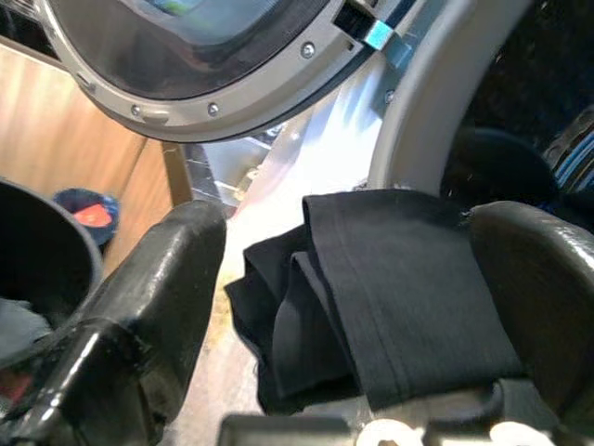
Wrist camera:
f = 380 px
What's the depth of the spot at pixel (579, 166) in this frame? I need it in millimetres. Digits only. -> 608
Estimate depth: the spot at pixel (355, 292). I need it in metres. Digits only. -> 0.162
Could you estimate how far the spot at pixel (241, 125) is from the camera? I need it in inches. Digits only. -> 12.0
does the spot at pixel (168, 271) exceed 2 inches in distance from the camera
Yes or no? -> yes
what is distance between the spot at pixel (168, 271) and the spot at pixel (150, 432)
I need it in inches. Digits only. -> 1.1
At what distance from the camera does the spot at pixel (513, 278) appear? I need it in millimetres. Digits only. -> 83
